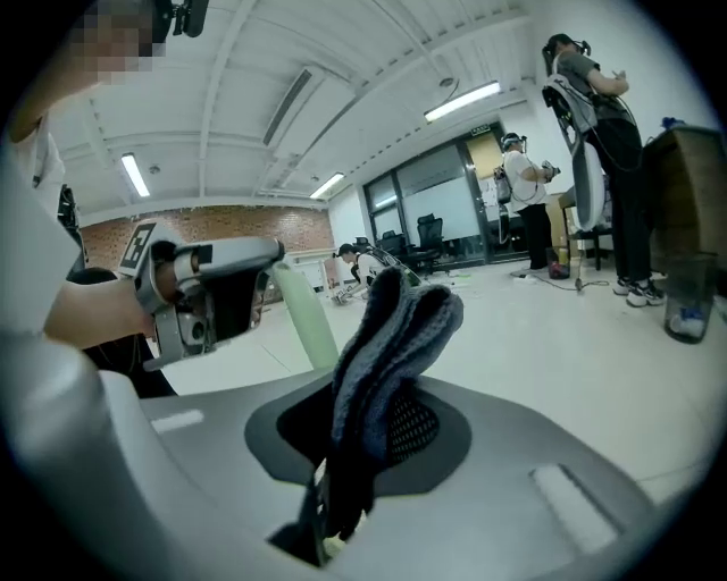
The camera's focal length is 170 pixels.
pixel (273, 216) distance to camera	3.9 m
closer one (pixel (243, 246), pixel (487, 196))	pixel (243, 246)
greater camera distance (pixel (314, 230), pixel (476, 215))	pixel (314, 230)
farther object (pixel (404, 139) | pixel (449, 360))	pixel (404, 139)
